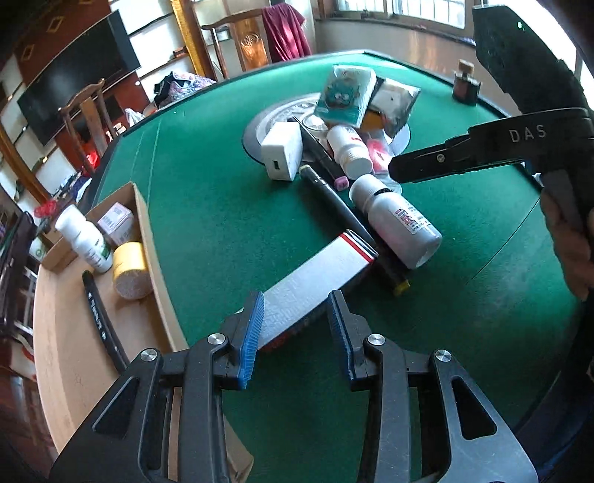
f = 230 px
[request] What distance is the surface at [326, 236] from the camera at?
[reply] 0.181 m
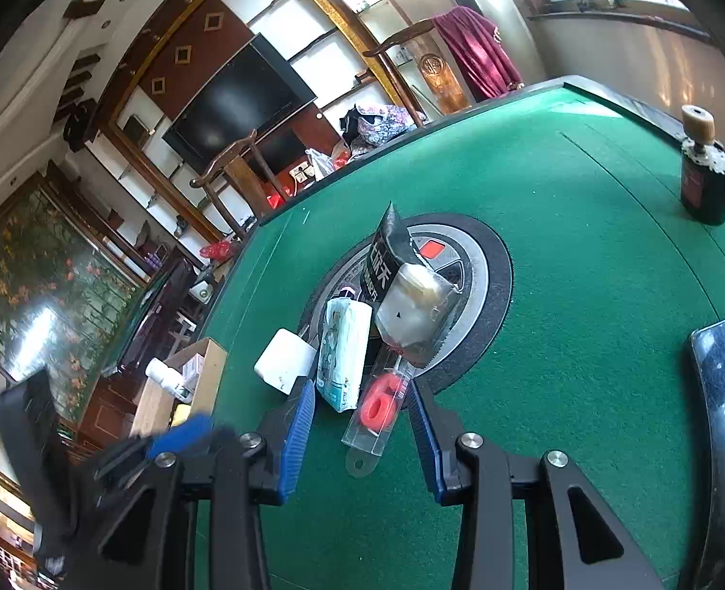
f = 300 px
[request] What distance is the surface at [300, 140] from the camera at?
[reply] 2.076 m
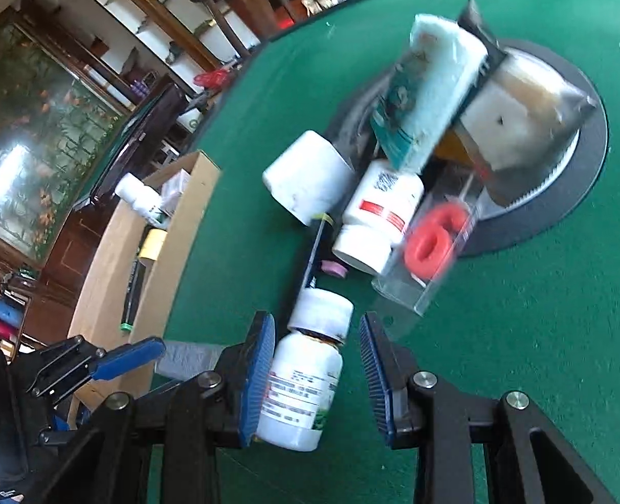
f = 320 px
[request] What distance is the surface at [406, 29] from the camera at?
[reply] 0.298 m
